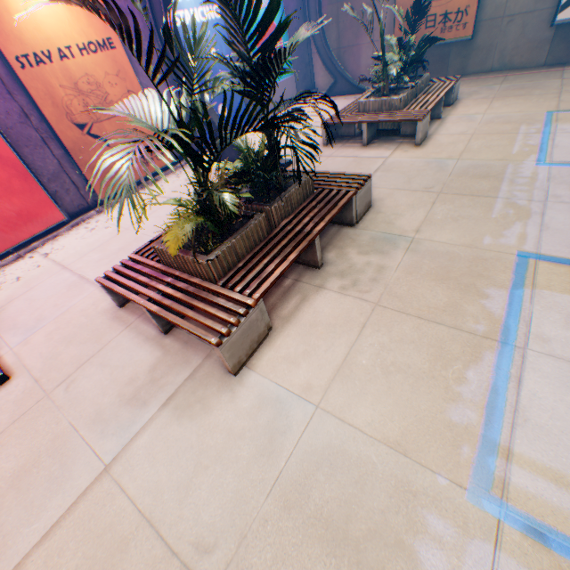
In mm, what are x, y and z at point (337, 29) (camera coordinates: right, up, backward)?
(2288, 11017, -12305)

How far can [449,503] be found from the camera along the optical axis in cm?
208

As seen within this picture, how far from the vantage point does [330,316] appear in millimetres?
3580

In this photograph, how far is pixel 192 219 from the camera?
11.7 feet

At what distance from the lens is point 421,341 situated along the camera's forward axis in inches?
121

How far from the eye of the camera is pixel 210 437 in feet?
9.09

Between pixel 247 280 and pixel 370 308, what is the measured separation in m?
1.56

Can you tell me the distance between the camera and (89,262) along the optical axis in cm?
591

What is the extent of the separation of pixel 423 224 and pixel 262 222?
2.62m

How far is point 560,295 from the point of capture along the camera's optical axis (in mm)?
3156

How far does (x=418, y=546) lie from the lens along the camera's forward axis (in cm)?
195

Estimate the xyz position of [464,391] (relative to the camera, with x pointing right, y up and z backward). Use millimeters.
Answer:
(1650, -979, -2621)

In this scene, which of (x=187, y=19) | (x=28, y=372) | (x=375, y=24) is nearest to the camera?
(x=28, y=372)

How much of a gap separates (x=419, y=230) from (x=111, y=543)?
16.7 feet

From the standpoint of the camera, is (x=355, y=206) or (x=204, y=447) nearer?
(x=204, y=447)

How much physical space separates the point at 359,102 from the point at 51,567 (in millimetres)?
9744

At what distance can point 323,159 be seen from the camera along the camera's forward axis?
7.50 m

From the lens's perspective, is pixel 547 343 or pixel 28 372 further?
pixel 28 372

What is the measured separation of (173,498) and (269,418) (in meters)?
1.03

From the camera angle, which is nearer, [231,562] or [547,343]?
[231,562]

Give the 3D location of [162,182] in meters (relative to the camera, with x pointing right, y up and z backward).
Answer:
(-3.78, 3.18, -8.80)

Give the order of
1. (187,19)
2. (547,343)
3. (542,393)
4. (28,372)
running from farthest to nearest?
(187,19) → (28,372) → (547,343) → (542,393)

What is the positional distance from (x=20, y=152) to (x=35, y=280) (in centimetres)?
306
